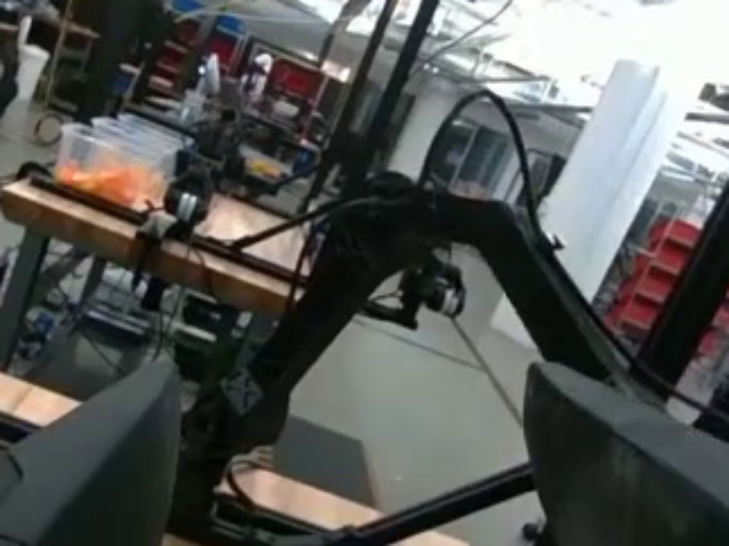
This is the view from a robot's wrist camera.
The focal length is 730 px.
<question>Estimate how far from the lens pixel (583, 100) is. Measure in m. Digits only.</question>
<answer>5.41</answer>
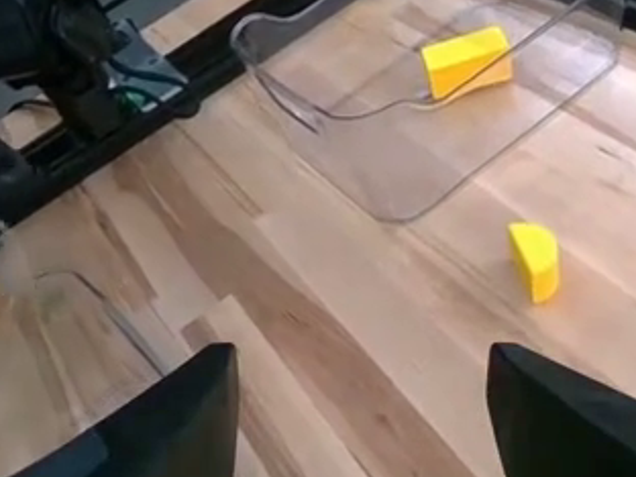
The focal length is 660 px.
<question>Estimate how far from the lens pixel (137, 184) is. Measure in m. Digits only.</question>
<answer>0.58</answer>
